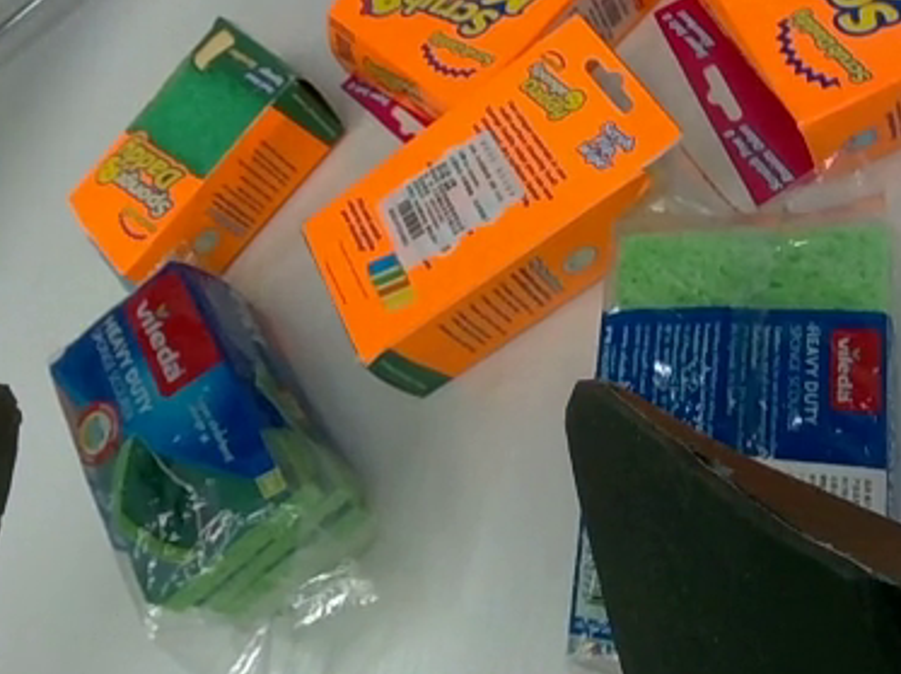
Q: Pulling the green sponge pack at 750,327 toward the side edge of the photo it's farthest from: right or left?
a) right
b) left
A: b
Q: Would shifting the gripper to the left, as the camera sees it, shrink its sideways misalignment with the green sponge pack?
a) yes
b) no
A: b
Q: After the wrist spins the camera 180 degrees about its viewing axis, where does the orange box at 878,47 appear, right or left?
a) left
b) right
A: a
